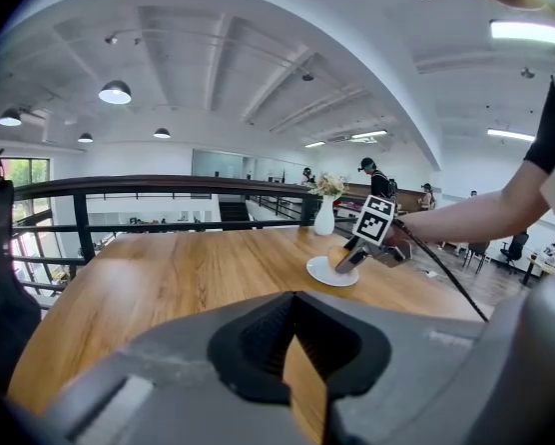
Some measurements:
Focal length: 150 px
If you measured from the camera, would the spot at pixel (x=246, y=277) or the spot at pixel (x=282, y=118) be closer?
The spot at pixel (x=246, y=277) is nearer the lens.
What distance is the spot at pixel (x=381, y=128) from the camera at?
Close to 3.56 meters.
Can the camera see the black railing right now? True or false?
True.
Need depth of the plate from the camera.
Roughly 0.40 meters.
